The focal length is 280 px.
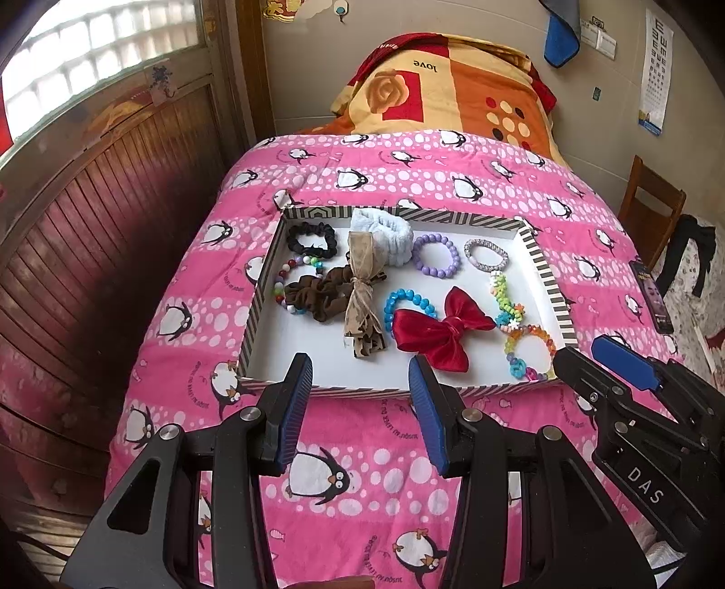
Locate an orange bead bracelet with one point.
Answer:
(530,351)

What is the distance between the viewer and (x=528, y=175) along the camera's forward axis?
43.8 cm

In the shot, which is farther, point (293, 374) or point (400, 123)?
point (400, 123)

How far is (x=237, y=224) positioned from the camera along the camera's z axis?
0.360 meters

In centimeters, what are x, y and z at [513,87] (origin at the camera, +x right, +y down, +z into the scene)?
(38.9, -52.7, 47.2)

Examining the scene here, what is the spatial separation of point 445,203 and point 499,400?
29.8 centimetres

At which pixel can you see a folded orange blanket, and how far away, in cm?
(444,86), 47.8 cm

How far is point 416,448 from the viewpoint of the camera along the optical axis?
8.23 inches

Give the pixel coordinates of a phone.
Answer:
[653,295]

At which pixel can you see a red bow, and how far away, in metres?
[437, 331], 0.251 metres

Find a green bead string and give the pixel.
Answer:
(505, 299)

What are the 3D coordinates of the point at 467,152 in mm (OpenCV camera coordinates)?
(207, -274, 453)

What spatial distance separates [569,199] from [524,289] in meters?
0.299

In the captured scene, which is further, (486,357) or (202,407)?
(486,357)

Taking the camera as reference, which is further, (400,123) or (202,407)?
(400,123)

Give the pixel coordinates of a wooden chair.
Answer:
[653, 204]

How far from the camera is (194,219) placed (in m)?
0.529

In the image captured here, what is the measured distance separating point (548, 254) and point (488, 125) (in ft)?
1.115

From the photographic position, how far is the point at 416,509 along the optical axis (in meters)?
0.176

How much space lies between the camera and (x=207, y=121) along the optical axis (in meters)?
0.474

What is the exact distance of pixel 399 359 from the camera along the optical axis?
25.6 cm

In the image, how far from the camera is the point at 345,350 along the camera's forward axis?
262 mm

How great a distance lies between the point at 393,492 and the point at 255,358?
0.562 feet
